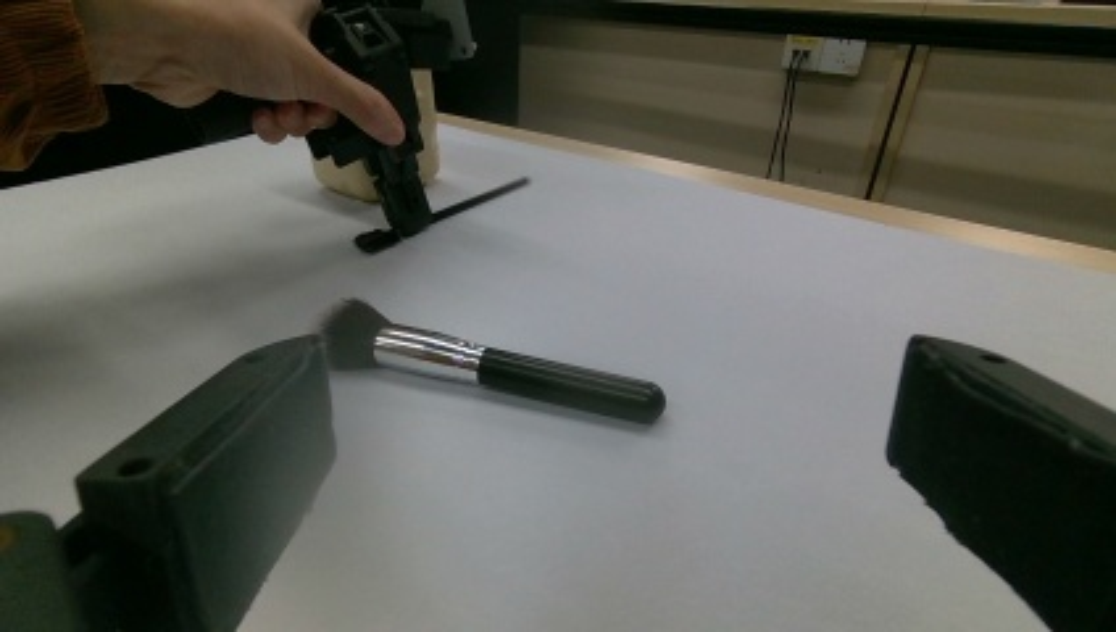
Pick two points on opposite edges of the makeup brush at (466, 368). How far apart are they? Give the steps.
Actual size ≈ 15.3 cm
Edges: (321, 327), (653, 421)
Apparent size = √((653 − 321)² + (421 − 327)²) = 345 px
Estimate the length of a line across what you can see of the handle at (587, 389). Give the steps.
Actual size ≈ 7.9 cm
Edges: (480, 367), (663, 406)
Apparent size = √((663 − 480)² + (406 − 367)²) = 187 px
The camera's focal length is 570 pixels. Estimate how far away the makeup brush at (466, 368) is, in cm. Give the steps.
Distance from the camera = focal length × actual size ÷ apparent size = 570 × 15.3 ÷ 345 = 25.3 cm
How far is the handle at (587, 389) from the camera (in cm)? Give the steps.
Distance from the camera = focal length × actual size ÷ apparent size = 570 × 7.9 ÷ 187 = 24.1 cm
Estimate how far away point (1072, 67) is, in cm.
109.7
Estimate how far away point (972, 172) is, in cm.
125.9
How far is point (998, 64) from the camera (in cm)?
115.5
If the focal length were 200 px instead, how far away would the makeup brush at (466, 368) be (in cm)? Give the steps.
Distance from the camera = focal length × actual size ÷ apparent size = 200 × 15.3 ÷ 345 = 8.9 cm
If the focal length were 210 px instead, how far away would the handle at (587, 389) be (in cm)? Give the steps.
Distance from the camera = focal length × actual size ÷ apparent size = 210 × 7.9 ÷ 187 = 8.9 cm
